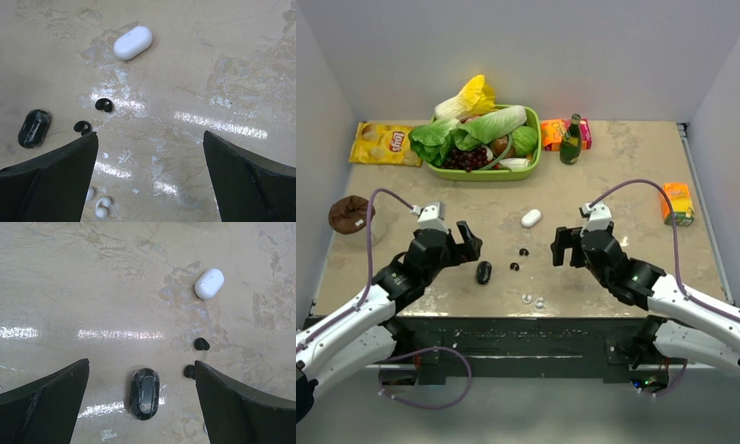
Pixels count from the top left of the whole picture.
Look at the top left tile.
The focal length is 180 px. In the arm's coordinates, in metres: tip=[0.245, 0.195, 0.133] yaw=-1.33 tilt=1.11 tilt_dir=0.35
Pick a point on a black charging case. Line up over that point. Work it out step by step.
Black charging case: pixel (34, 127)
Where the gripper would land: (168, 143)
Gap right in the image ≈ -0.211 m
Gap up in the image ≈ 0.026 m
Image right, in the arm's axes = (cos(yaw), sin(yaw)) = (cos(-1.33), sin(-1.33)) = (0.238, -0.971)
Image up, in the arm's axes = (-sin(yaw), cos(yaw)) = (0.971, 0.238)
Move = gap right × image right + gap up × image up = -0.211 × (0.238, -0.971) + 0.026 × (0.971, 0.238) = (-0.025, 0.211) m
Target = tip + move = (0.245, 0.195) + (-0.025, 0.211) = (0.220, 0.406) m
Length of the move = √((-0.025)² + 0.211²) = 0.212 m
Lined up already (within 0.02 m)? 0.212 ≥ 0.02, so no
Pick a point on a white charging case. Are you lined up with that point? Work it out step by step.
White charging case: pixel (133, 42)
Where the gripper would land: (168, 143)
Gap right in the image ≈ -0.046 m
Gap up in the image ≈ 0.151 m
Image right, in the arm's axes = (cos(yaw), sin(yaw)) = (cos(-1.33), sin(-1.33)) = (0.238, -0.971)
Image up, in the arm's axes = (-sin(yaw), cos(yaw)) = (0.971, 0.238)
Move = gap right × image right + gap up × image up = -0.046 × (0.238, -0.971) + 0.151 × (0.971, 0.238) = (0.136, 0.081) m
Target = tip + move = (0.245, 0.195) + (0.136, 0.081) = (0.381, 0.276) m
Length of the move = √(0.136² + 0.081²) = 0.158 m
Lined up (within 0.02 m)? 0.158 ≥ 0.02, so no
